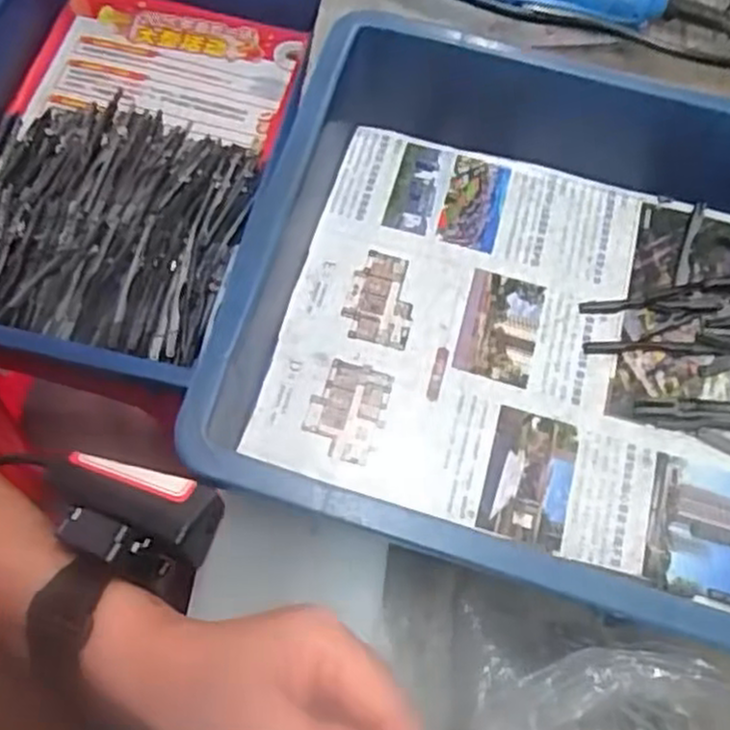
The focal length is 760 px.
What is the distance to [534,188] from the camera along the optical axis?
1.602 feet

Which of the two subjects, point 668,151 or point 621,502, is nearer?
point 621,502

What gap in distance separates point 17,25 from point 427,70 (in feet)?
1.470

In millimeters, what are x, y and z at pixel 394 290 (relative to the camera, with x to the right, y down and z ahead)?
(16, -42, 444)

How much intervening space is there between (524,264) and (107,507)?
0.924ft

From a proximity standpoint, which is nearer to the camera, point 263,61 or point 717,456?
point 717,456

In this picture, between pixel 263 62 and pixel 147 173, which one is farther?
pixel 263 62

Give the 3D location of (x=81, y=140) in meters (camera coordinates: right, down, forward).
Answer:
(-0.232, -0.183, 0.616)

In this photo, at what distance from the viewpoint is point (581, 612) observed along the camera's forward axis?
386mm

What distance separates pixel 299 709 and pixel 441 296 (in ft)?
0.840

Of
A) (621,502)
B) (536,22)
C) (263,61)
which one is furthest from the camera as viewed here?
(263,61)

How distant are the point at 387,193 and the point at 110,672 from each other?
1.047 ft

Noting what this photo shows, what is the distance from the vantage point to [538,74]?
17.58 inches

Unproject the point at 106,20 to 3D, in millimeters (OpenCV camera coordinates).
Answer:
(-254, -337, 749)

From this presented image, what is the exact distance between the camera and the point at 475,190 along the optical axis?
0.482 m

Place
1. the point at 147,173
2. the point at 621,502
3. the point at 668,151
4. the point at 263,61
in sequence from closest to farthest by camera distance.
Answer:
1. the point at 621,502
2. the point at 668,151
3. the point at 147,173
4. the point at 263,61

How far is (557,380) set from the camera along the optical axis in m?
0.432

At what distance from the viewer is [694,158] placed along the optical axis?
46.6 cm

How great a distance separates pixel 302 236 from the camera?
45.6 centimetres

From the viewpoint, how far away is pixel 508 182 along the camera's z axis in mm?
488

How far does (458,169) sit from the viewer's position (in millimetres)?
490

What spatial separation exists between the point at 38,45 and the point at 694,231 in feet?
1.993

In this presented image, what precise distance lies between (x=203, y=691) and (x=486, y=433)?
0.210 metres
